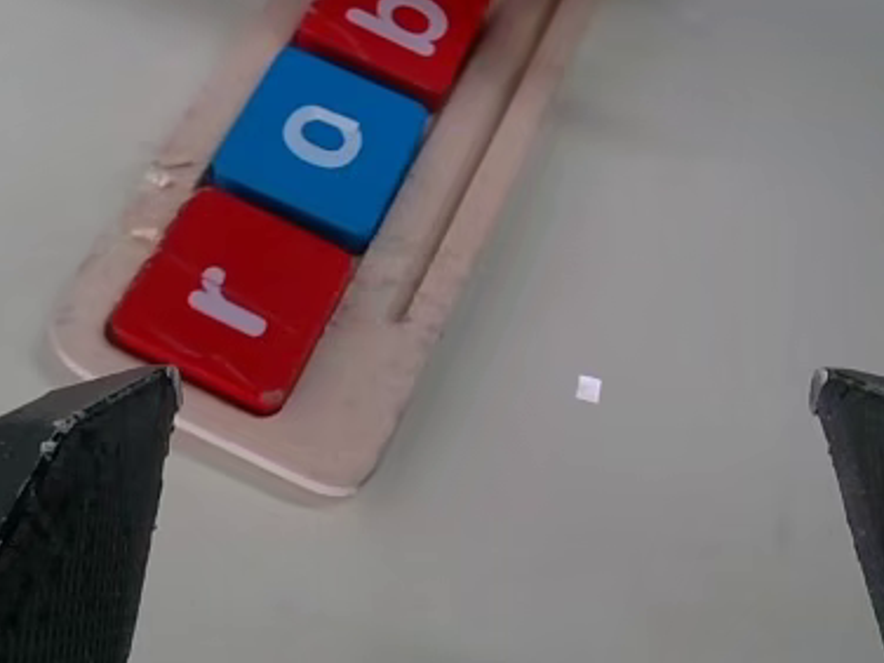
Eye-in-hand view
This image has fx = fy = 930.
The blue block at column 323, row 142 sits 16.9 centimeters from the camera.
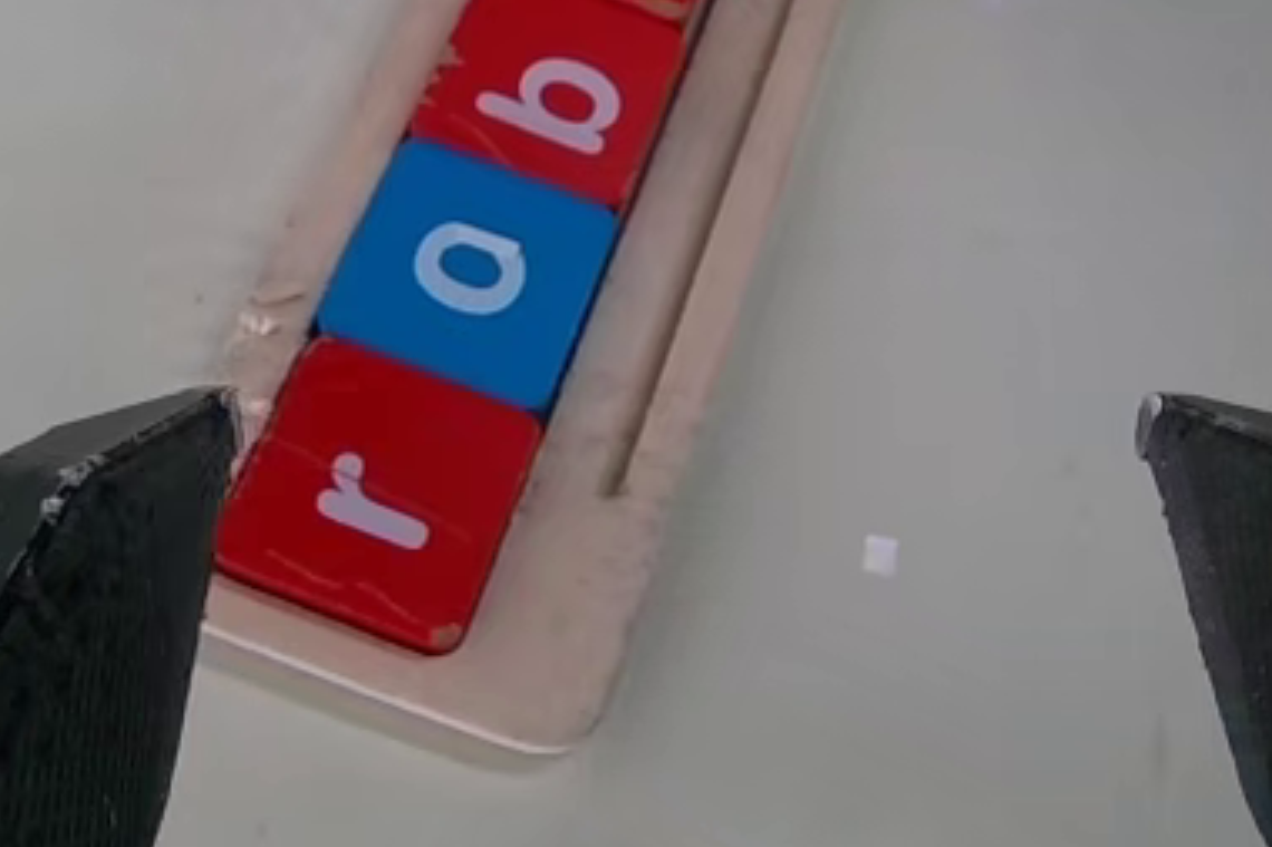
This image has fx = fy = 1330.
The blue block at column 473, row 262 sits 17.1 centimeters from the camera.
